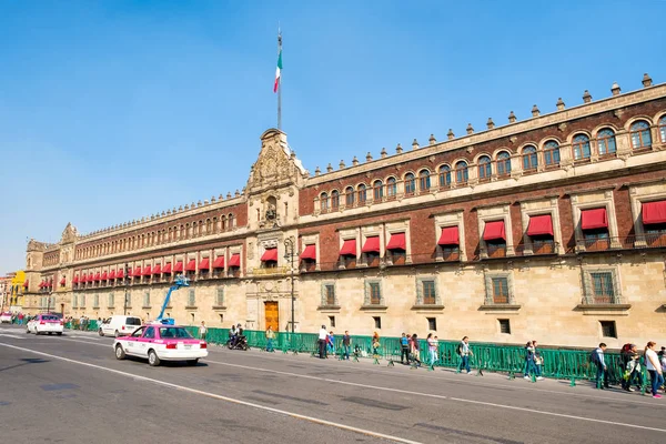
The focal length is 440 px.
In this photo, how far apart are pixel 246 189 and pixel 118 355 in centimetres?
2457

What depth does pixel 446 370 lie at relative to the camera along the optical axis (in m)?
21.0

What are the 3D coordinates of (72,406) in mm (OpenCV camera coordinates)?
(-5974, 4242, 10148)

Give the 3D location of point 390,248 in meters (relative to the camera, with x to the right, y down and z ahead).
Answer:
(3.95, 1.80, 30.56)

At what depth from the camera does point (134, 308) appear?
180ft

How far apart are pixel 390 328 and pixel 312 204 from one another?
12.3 metres

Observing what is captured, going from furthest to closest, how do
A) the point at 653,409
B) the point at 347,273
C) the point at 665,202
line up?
the point at 347,273 > the point at 665,202 > the point at 653,409

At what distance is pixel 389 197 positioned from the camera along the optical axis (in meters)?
31.9

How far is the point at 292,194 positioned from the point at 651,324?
26450mm

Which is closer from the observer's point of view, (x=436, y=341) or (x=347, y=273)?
(x=436, y=341)

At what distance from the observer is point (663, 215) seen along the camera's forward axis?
20.8 metres

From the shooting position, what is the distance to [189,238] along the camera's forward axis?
48.8 m

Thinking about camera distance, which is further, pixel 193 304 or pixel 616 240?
pixel 193 304

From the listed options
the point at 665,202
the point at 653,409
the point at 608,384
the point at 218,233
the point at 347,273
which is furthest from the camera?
the point at 218,233

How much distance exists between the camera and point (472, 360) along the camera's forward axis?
2067cm

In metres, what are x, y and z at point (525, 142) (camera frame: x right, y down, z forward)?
(11.34, -4.67, 26.03)

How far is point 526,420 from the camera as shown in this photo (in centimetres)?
976

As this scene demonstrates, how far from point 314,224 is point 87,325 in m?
34.5

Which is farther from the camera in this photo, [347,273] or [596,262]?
[347,273]

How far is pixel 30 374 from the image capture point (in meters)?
15.0

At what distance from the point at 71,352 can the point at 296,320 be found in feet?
55.4

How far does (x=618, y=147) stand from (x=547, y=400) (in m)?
16.0

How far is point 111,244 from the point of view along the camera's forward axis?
6266 centimetres
